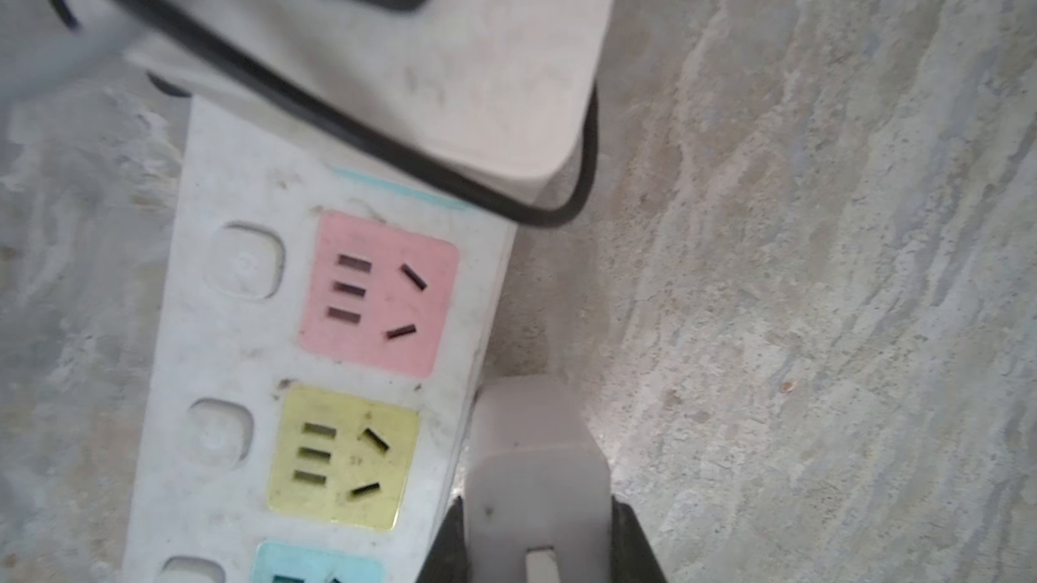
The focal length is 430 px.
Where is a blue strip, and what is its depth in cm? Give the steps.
Location: (353, 175)
Opposite edges: (333, 170), (470, 209)
Span in the image = √((470 − 333)² + (209 − 170)²) = 142 px
Real span ≈ 3.3 cm
Distance from the camera = focal length × real span ÷ span in the image = 430 × 3.3 ÷ 142 = 10.0 cm
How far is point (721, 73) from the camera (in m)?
0.14
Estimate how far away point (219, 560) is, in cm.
11.4
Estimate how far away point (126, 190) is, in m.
0.13
